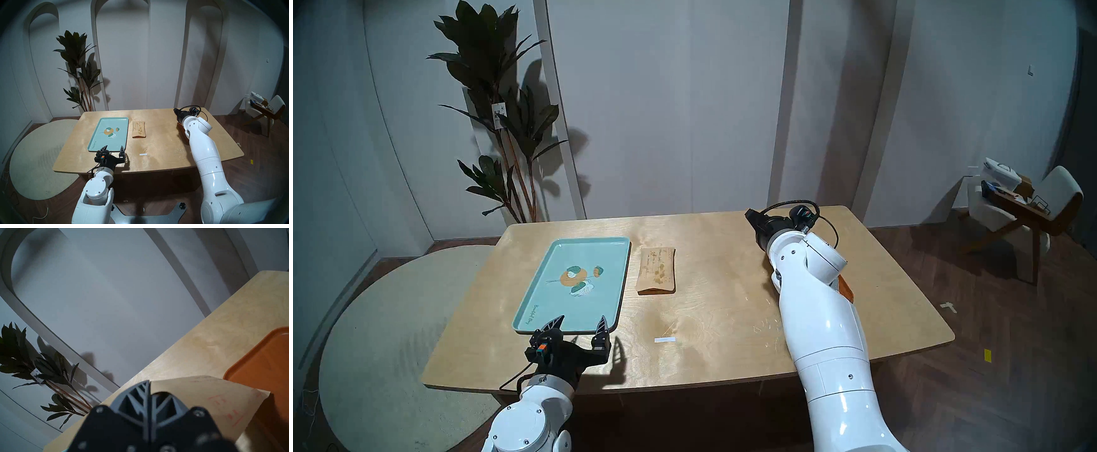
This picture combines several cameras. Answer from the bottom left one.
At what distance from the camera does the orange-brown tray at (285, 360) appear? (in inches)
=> Approximately 7.1in.
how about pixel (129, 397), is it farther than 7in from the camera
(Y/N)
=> N
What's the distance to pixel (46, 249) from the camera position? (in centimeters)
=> It's 114.0cm away.
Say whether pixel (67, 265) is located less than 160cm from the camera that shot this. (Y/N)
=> Y
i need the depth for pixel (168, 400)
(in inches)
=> It's 3.4in away.
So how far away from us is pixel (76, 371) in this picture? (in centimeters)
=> I'd say 141.0cm.
